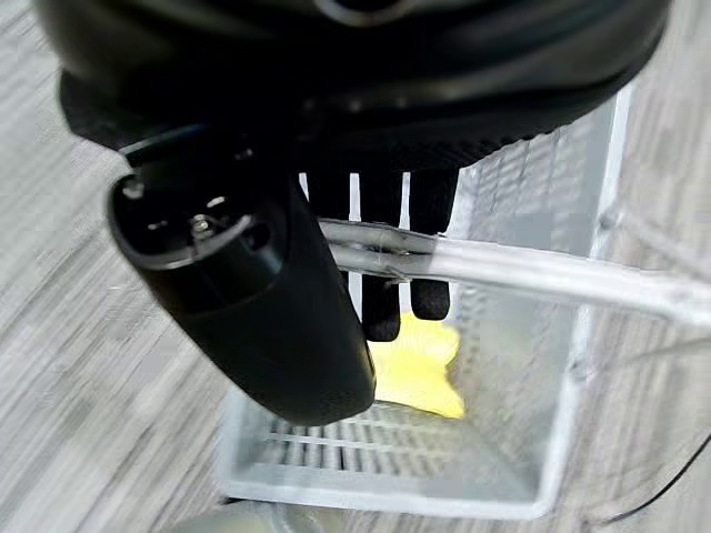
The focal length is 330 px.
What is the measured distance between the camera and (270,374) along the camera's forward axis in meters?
0.076

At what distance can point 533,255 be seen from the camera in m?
0.112

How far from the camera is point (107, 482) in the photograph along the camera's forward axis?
55.3 centimetres

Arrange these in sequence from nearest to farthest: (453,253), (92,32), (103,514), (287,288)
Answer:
(92,32)
(287,288)
(453,253)
(103,514)

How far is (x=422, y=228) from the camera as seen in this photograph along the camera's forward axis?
124 mm

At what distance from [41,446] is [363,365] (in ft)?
2.534

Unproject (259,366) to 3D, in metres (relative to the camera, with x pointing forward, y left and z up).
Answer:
(0.073, 0.020, -0.020)

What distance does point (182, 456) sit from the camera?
1.857 ft

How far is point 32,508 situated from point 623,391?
1034mm

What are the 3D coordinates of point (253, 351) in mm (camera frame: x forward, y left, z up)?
(69, 21, -15)

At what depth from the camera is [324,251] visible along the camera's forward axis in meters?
0.072

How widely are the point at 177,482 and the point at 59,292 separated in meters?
0.459

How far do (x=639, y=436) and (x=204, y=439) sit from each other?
2.462 feet

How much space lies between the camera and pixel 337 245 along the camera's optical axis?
0.105 meters

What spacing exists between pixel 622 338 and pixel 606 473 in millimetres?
248

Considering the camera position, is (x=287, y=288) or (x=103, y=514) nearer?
(x=287, y=288)

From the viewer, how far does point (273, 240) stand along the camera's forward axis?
0.059m

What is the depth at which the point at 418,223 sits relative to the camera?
124 mm

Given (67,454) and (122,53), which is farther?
(67,454)

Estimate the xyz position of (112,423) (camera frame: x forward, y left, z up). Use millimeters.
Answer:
(587, 421, -257)

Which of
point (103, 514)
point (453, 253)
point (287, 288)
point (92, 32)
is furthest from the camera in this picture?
point (103, 514)

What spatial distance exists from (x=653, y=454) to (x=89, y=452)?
962mm

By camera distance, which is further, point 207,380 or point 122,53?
point 207,380
